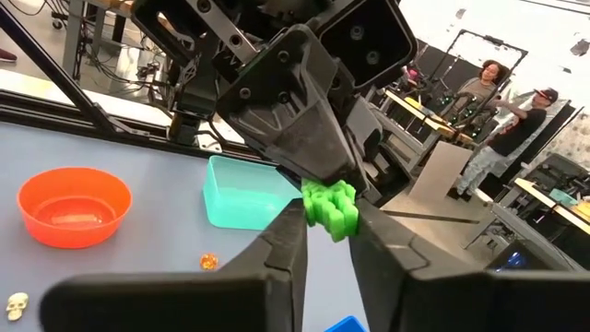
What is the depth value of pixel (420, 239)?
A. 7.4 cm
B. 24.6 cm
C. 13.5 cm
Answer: A
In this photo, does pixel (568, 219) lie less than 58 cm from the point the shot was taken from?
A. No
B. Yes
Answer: A
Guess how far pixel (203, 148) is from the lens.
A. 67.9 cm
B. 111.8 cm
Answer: A
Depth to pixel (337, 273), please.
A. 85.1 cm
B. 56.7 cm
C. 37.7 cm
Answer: B
